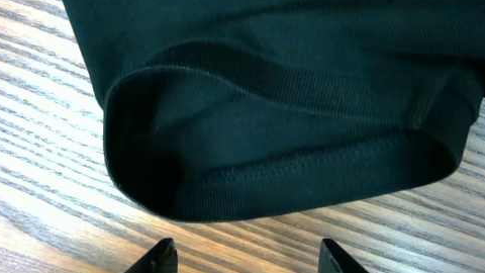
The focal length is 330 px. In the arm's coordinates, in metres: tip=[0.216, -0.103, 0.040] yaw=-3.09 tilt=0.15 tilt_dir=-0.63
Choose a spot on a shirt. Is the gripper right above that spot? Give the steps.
Shirt: pixel (310, 77)
Going straight down, the gripper lands at: (260, 184)
Error right in the image ≈ 0.017 m
Error up in the image ≈ 0.045 m
Image right, in the arm's axes = (cos(yaw), sin(yaw)) = (cos(-3.09), sin(-3.09)) = (-0.999, -0.052)
Image up, in the arm's axes = (-sin(yaw), cos(yaw)) = (0.052, -0.999)
Move = error right * image right + error up * image up = 0.017 * (-0.999, -0.052) + 0.045 * (0.052, -0.999) = (-0.015, -0.046) m
New position = tip + move = (0.216, -0.103) + (-0.015, -0.046) = (0.201, -0.149) m
Length of the move = sqrt((-0.015)^2 + (-0.046)^2) = 0.048 m
Lined up (within 0.02 m)? 0.048 >= 0.02, so no
